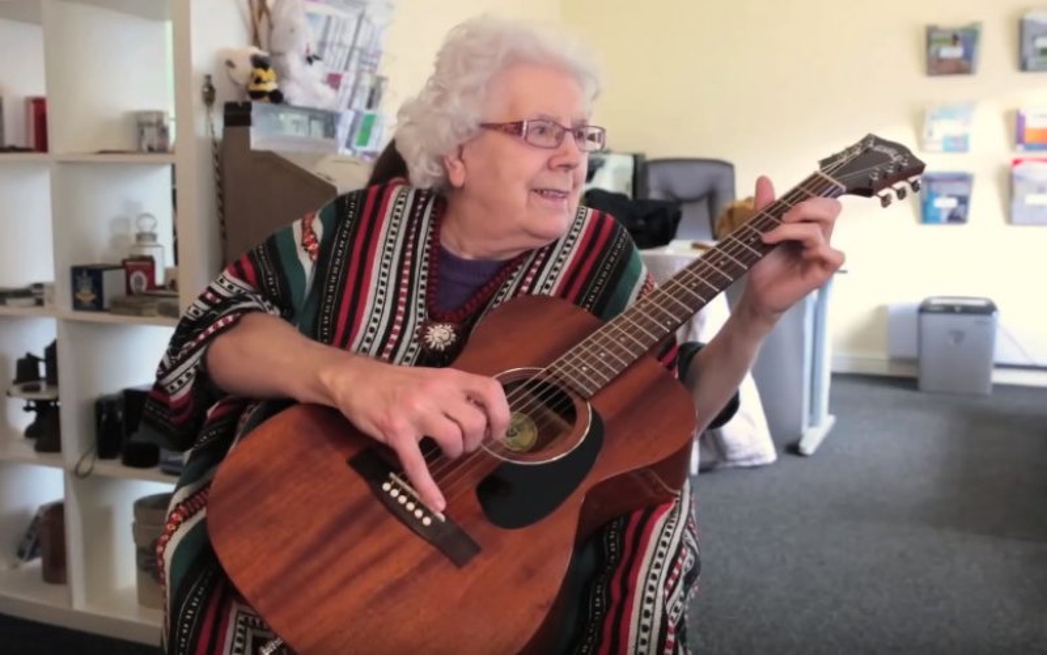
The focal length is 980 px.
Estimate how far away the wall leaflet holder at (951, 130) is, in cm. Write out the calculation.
Endpoints: (922, 127), (971, 127)
Actual span ~ 24.2 cm
Span in the image = 971 - 922 = 49 px
Distance from the camera = focal length * actual span / span in the image = 980 * 24.2 / 49 = 484.0 cm
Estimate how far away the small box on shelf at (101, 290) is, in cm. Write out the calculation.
Endpoints: (70, 287), (126, 287)
Actual span ~ 11.2 cm
Span in the image = 126 - 70 = 56 px
Distance from the camera = focal length * actual span / span in the image = 980 * 11.2 / 56 = 196.0 cm
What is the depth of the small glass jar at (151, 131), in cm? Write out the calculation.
Endpoints: (151, 110), (151, 152)
Actual span ~ 8.7 cm
Span in the image = 152 - 110 = 42 px
Distance from the camera = focal length * actual span / span in the image = 980 * 8.7 / 42 = 203.0 cm
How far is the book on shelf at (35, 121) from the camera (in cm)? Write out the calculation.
Endpoints: (35, 96), (37, 151)
Actual span ~ 12.1 cm
Span in the image = sqrt((37 - 35)**2 + (151 - 96)**2) = 55 px
Distance from the camera = focal length * actual span / span in the image = 980 * 12.1 / 55 = 215.6 cm
